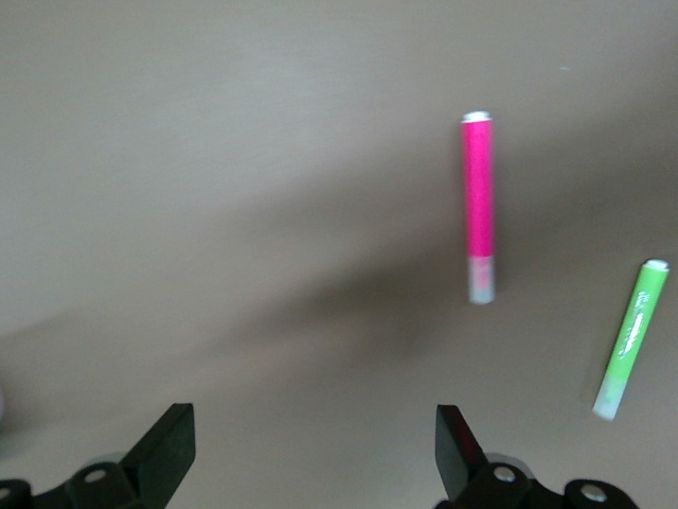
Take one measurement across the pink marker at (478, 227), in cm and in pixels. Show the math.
True span ≈ 13.2 cm
Edges: (475, 111), (480, 303)
Span in the image = √((480 - 475)² + (303 - 111)²) = 192 px
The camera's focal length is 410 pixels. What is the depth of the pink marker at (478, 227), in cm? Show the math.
Depth = focal length · true span / span in the image = 410 · 13.2 / 192 = 28.2 cm
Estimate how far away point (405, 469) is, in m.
0.340
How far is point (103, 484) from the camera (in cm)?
10.0
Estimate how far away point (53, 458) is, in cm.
32.5
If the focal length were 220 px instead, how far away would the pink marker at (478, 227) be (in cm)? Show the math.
Depth = focal length · true span / span in the image = 220 · 13.2 / 192 = 15.1 cm
